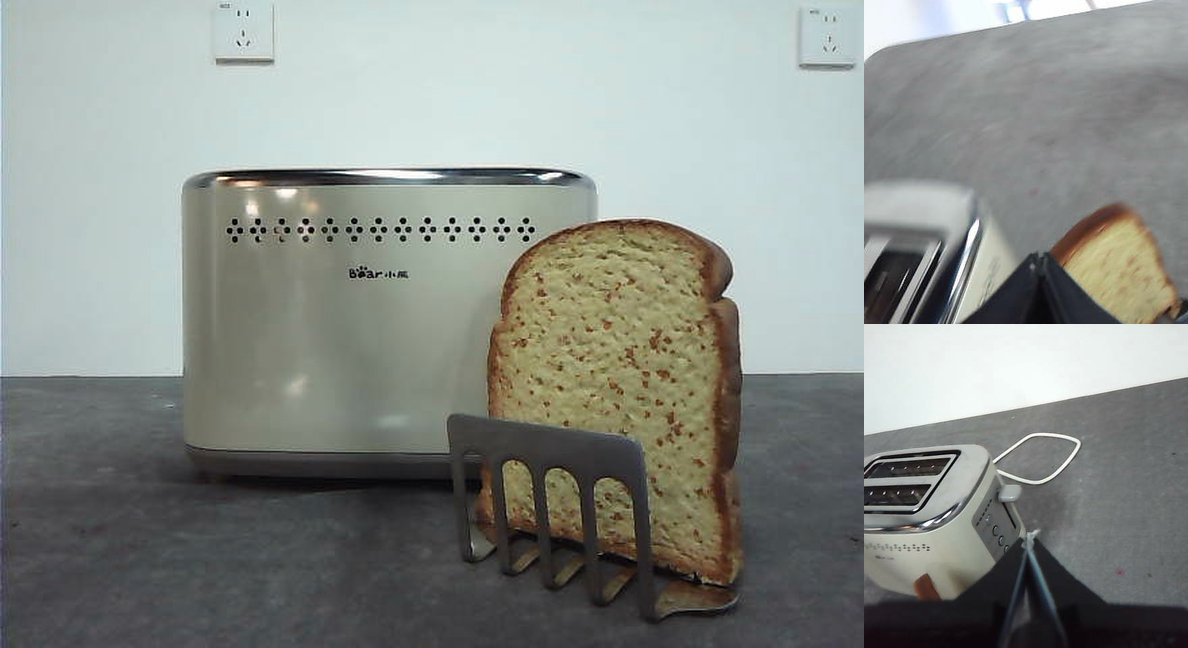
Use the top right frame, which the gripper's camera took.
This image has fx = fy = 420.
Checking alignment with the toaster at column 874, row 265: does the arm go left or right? Left
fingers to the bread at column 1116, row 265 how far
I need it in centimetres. 20.7 cm
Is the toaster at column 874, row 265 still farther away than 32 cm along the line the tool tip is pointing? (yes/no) No
